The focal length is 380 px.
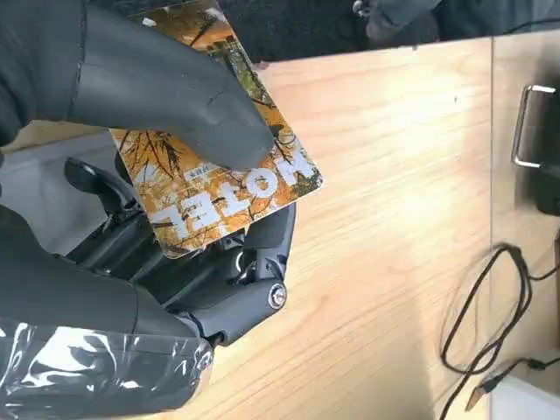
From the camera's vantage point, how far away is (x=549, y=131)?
1.517ft

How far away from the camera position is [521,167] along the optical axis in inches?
18.00

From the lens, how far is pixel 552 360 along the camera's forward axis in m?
0.623

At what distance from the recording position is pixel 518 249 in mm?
485

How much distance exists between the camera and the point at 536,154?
0.476m
